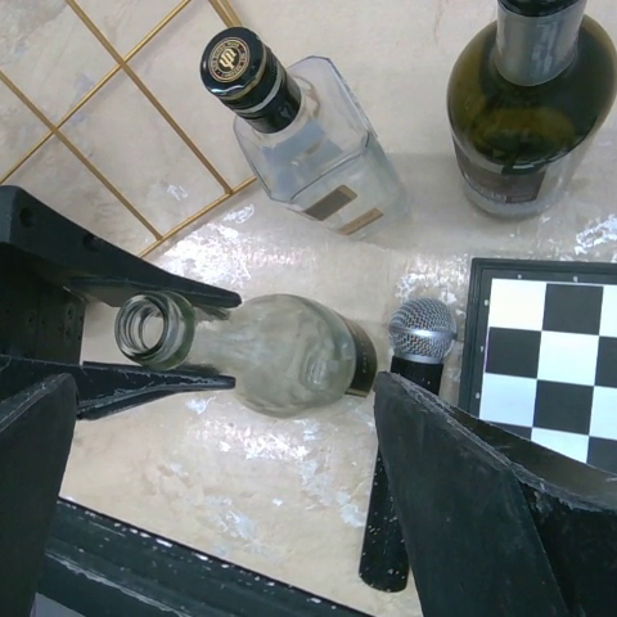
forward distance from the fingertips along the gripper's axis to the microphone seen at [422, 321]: 19.9 centimetres
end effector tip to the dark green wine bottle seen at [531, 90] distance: 20.4 centimetres
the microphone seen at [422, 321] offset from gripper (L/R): Right by 14.8 centimetres
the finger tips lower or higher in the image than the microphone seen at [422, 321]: Lower
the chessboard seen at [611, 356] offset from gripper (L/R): Right by 27.1 centimetres
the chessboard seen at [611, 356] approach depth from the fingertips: 16.1 centimetres
